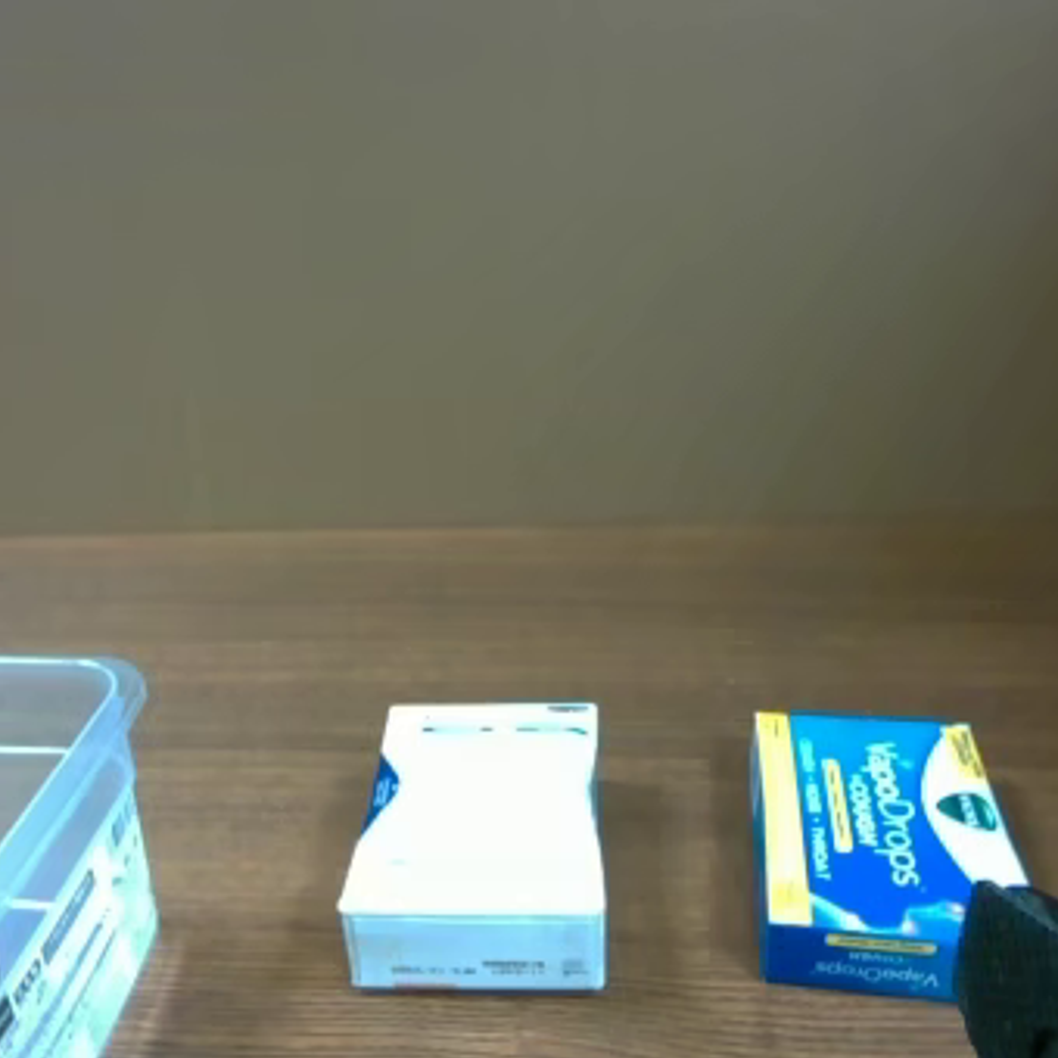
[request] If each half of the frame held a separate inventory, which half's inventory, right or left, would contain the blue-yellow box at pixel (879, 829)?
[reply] Right.
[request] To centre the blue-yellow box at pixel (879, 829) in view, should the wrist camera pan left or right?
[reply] Right.
